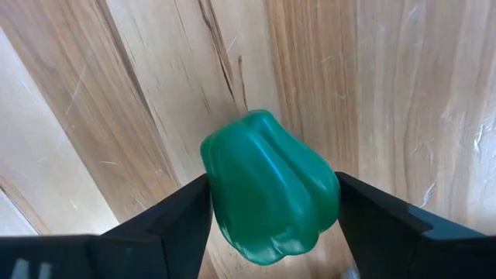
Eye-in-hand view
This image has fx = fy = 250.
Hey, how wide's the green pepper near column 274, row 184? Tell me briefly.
About 1.7in, judging by the image.
